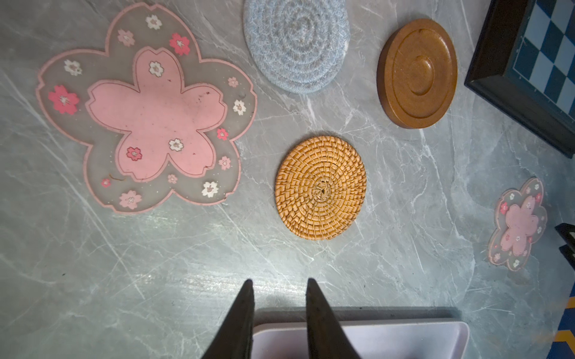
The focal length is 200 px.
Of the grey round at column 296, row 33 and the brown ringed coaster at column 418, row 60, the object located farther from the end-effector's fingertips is the brown ringed coaster.
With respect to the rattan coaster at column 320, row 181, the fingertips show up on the left side of the frame.
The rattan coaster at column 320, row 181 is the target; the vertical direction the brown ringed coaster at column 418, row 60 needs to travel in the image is down.
